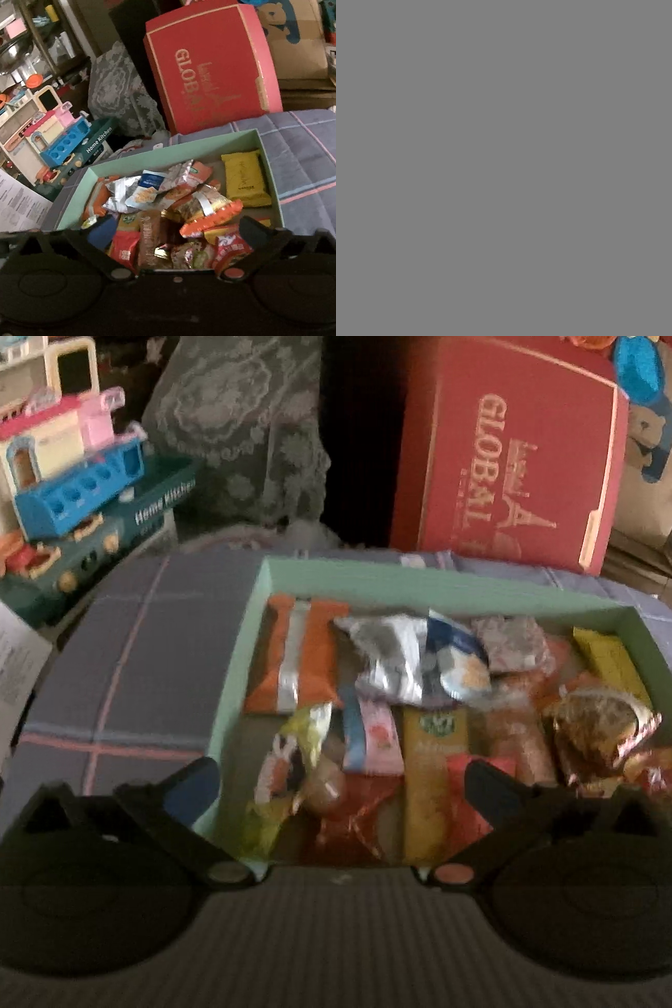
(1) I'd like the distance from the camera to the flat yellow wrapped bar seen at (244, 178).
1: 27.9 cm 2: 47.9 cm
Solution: 1: 27.9 cm
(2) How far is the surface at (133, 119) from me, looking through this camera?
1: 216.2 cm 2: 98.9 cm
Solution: 2: 98.9 cm
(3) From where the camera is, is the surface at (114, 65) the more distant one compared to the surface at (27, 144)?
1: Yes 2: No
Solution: 1: Yes
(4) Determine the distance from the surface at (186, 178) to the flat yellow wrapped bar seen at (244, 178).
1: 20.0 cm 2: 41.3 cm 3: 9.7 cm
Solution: 3: 9.7 cm
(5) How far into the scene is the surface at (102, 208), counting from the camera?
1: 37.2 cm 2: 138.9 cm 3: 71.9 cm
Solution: 1: 37.2 cm
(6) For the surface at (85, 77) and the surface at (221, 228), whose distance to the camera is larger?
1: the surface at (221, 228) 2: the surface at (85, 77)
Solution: 2: the surface at (85, 77)
